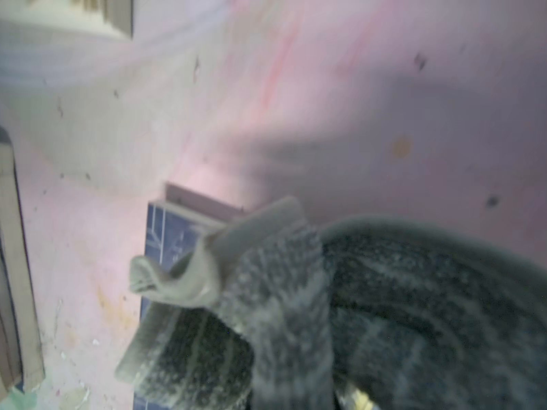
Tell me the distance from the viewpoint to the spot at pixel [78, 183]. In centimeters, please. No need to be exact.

I'd say 14 centimeters.

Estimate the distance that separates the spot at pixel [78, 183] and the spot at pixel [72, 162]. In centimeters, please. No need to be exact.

Straight line: 1 centimeter.

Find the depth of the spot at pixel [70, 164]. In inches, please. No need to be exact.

5 inches from the camera.

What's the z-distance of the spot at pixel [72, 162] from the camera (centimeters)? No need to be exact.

About 13 centimeters from the camera.

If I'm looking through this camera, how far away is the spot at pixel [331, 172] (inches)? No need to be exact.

Close to 3 inches.

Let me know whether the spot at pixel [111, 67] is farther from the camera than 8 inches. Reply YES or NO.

NO.

